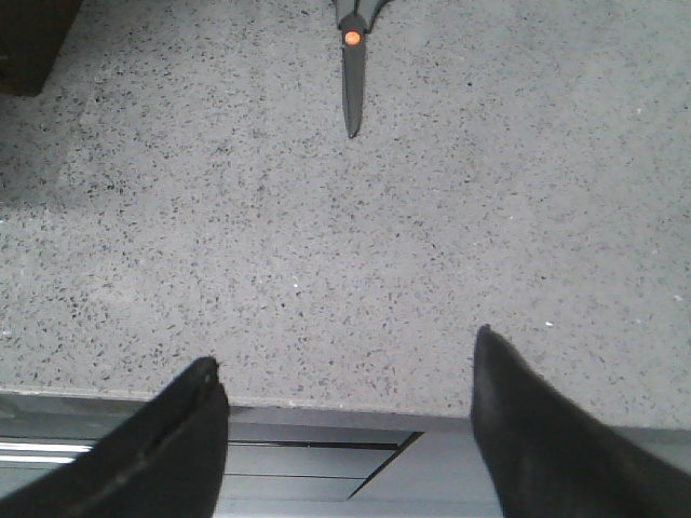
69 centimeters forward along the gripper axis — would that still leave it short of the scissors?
no
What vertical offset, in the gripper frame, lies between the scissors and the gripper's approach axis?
up 8.3 centimeters
